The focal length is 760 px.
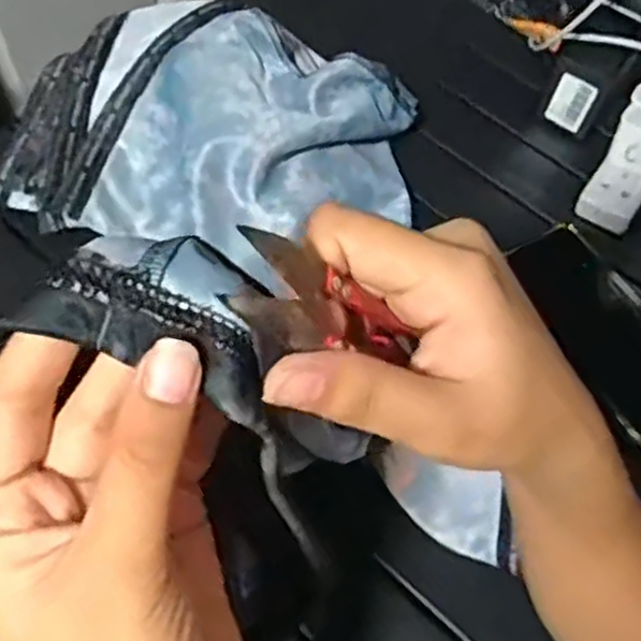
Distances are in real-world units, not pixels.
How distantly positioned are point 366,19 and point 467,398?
554mm

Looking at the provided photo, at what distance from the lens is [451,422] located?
20.4 centimetres

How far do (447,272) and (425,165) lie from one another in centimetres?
42.4

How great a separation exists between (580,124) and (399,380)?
0.496 meters

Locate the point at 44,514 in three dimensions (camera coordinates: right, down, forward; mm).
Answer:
(-68, 48, 191)

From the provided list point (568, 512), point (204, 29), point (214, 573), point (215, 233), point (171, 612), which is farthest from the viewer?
point (204, 29)

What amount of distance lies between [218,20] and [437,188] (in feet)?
0.699

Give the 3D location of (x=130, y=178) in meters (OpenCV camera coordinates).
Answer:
(-0.133, -0.100, 0.530)

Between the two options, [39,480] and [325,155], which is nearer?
[39,480]

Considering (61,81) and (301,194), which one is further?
(61,81)

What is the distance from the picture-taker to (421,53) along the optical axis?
669 millimetres

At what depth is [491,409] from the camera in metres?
0.210

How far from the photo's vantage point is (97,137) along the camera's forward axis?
525mm

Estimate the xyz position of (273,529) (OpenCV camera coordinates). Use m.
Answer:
(-0.027, 0.122, 0.450)

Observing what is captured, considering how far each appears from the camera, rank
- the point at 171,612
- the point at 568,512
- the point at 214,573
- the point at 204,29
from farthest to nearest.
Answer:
the point at 204,29 → the point at 568,512 → the point at 214,573 → the point at 171,612

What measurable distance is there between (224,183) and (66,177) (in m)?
0.110

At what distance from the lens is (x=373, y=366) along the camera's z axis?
0.646 feet

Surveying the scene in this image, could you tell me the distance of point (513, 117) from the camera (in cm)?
65.0

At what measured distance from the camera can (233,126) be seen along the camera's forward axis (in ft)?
1.660

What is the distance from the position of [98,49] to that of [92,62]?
0.017m

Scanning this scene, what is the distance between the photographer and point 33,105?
0.572 metres

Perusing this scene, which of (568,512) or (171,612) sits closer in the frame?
(171,612)

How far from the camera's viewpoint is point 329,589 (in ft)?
1.457
